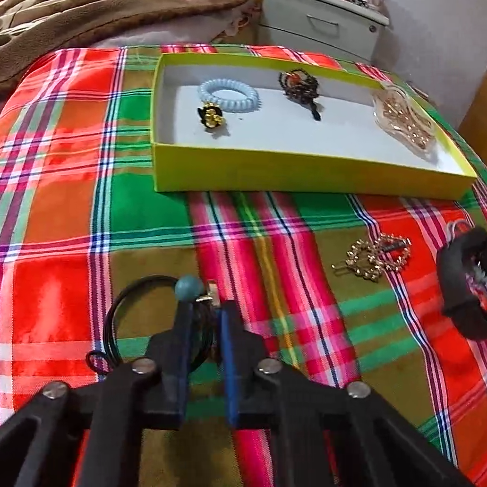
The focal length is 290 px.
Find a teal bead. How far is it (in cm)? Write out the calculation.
Position in the image: (189, 288)
Edges: (174, 288), (205, 288)
Apparent size = 205 − 174 = 31 px
Physical size ≈ 1.3 cm
Depth = focal length × physical size ÷ apparent size = 290 × 1.3 ÷ 31 = 12.2 cm
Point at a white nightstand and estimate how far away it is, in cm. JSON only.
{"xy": [299, 17], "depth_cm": 67.5}
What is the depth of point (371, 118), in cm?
25.4
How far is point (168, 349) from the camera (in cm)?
8.7
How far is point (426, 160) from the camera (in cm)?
22.7
